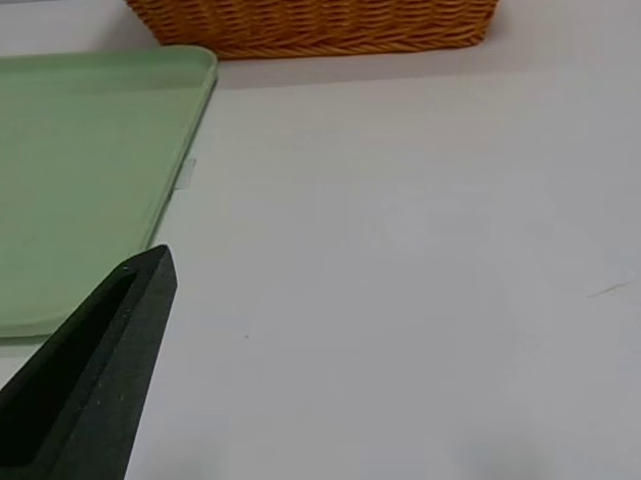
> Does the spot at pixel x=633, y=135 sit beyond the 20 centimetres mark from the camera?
Yes
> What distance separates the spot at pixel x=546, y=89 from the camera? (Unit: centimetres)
40.3
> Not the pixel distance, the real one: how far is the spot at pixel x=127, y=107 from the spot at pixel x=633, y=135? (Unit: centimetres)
29.9
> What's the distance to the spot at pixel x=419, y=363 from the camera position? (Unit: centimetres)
23.4
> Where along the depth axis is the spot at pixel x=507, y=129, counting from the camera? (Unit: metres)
0.369
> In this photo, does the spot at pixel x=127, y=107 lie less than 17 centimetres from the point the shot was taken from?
No
